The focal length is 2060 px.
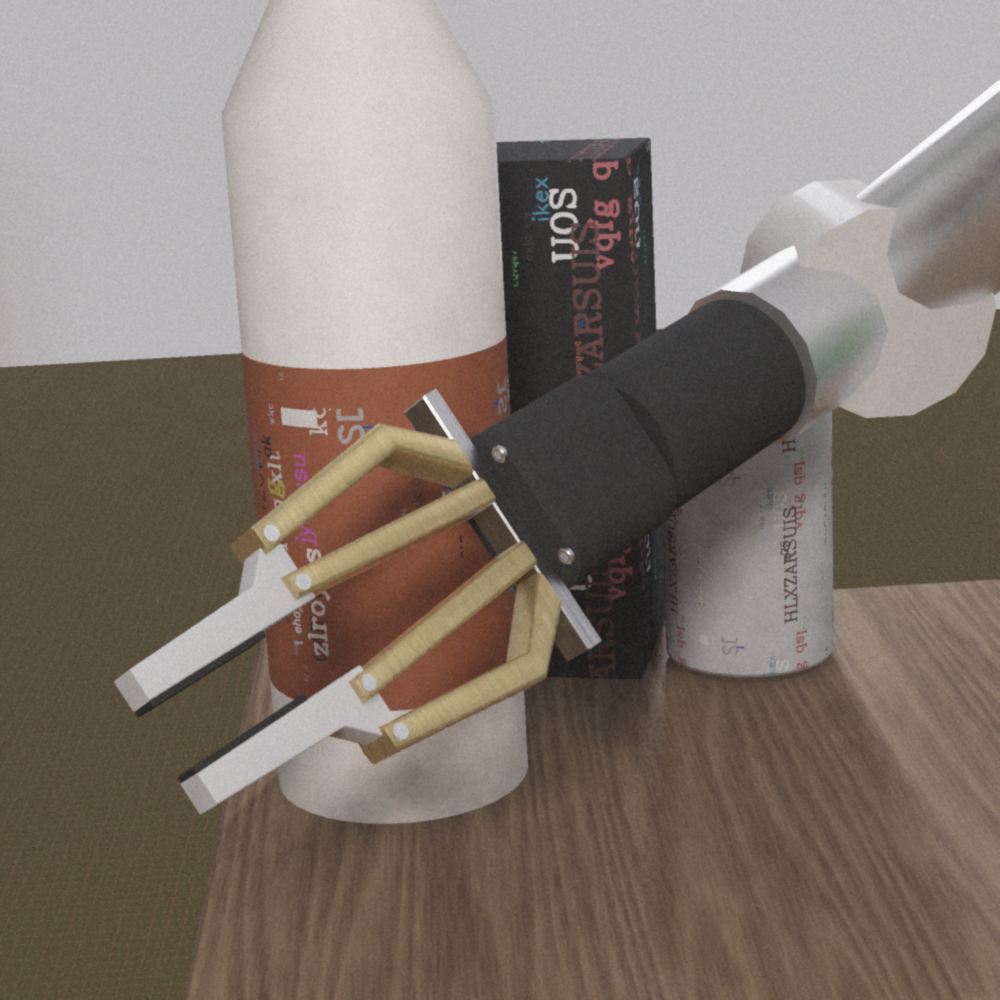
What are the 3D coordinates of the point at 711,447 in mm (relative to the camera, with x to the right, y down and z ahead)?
(63, -16, 615)

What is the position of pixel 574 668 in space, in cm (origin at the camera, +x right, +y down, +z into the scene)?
(2.9, 6.6, 80.8)

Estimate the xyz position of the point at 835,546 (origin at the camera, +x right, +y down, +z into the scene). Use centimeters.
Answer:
(55.3, 7.7, 340.4)

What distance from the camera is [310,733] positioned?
1.709 ft

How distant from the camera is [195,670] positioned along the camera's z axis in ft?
1.673

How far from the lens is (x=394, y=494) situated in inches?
25.86

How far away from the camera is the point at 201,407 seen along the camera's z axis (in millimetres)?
4641

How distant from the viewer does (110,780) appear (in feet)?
8.571

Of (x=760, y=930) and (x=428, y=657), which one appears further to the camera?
(x=428, y=657)

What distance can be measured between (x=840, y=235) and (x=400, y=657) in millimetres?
224

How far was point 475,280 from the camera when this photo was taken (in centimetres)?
65.6

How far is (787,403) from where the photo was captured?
2.108 ft

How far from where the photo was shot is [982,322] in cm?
67.8

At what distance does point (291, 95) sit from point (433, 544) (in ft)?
0.487

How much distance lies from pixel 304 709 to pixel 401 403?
0.502ft

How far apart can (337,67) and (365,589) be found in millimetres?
165

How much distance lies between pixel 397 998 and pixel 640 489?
0.523 ft

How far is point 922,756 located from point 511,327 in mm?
218

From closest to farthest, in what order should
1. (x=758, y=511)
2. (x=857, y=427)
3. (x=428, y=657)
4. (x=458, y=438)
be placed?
1. (x=458, y=438)
2. (x=428, y=657)
3. (x=758, y=511)
4. (x=857, y=427)

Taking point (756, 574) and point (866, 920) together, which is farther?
point (756, 574)

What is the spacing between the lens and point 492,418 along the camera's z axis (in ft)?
2.207

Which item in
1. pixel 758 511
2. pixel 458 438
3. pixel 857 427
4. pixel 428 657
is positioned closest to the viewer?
pixel 458 438

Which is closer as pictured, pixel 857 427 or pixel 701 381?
pixel 701 381
